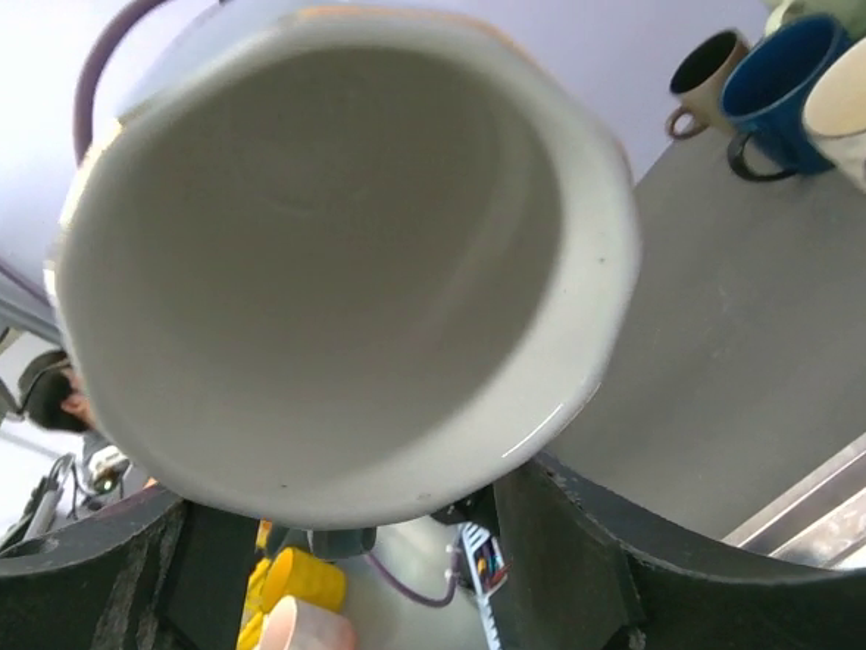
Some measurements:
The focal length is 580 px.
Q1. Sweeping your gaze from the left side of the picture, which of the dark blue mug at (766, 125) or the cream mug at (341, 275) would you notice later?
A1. the dark blue mug

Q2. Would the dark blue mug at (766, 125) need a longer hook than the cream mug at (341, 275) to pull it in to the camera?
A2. yes

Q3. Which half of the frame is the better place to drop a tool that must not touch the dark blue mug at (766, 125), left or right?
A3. left

